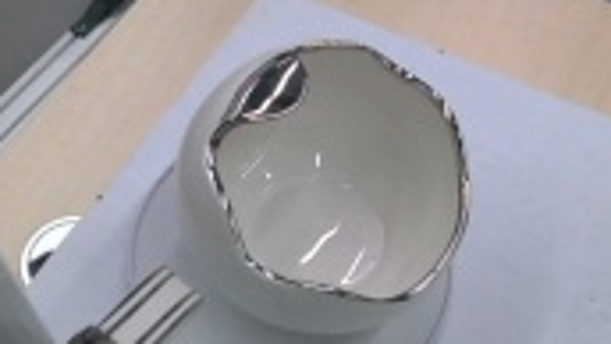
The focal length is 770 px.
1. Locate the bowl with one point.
(335, 186)
